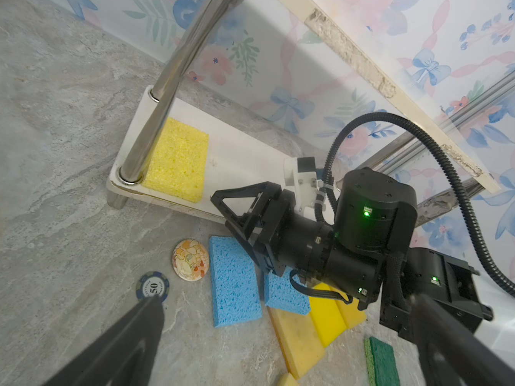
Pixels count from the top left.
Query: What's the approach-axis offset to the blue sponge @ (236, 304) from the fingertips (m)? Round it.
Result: 0.19 m.
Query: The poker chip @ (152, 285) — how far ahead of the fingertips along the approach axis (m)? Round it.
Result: 0.17 m.
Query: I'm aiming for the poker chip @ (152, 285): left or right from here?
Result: Left.
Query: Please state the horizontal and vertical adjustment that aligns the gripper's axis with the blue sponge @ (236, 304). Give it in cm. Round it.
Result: Left: 7 cm, down: 26 cm.
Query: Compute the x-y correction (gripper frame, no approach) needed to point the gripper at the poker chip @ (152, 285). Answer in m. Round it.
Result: Left: 0.17 m, down: 0.20 m.
